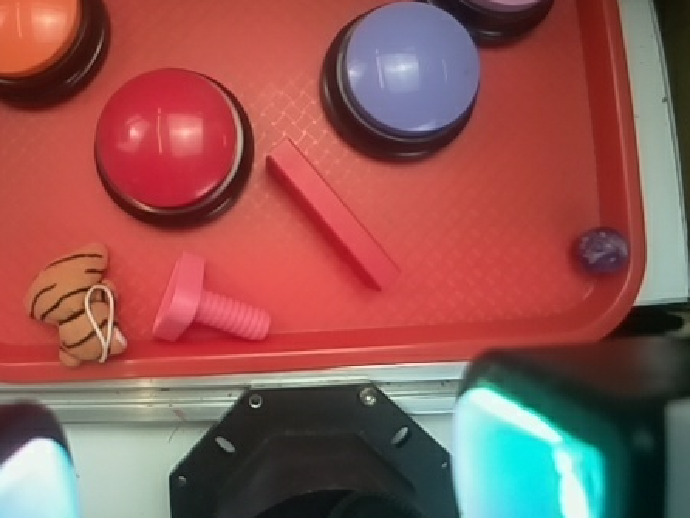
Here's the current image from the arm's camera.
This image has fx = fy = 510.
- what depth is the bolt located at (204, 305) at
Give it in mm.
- 250 mm
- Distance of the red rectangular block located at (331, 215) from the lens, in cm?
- 26.0 cm
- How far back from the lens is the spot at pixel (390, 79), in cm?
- 26.1 cm
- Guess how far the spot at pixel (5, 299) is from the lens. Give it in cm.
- 25.3 cm
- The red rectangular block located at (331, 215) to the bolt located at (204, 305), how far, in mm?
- 78 mm
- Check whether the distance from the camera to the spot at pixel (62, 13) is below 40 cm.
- yep
